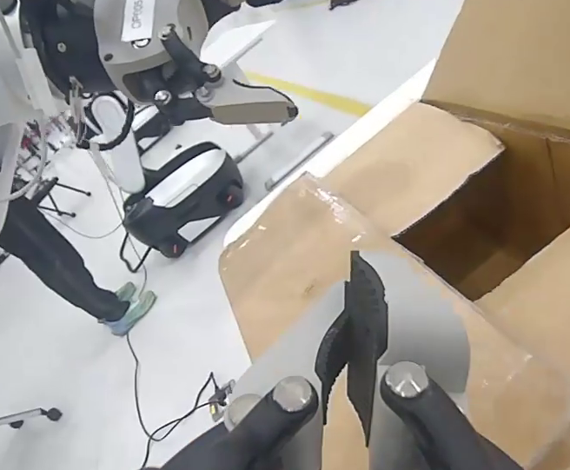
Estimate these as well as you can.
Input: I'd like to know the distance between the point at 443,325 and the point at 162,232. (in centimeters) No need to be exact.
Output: That's roughly 231 centimeters.
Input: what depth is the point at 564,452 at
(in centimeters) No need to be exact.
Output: The camera is 12 centimeters from the point at 564,452.
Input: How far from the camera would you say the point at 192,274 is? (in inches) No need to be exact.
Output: Maybe 87 inches.
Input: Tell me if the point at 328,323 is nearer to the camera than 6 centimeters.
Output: No
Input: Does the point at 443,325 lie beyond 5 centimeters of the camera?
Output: Yes
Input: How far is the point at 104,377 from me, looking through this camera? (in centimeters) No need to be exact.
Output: The depth is 199 centimeters.
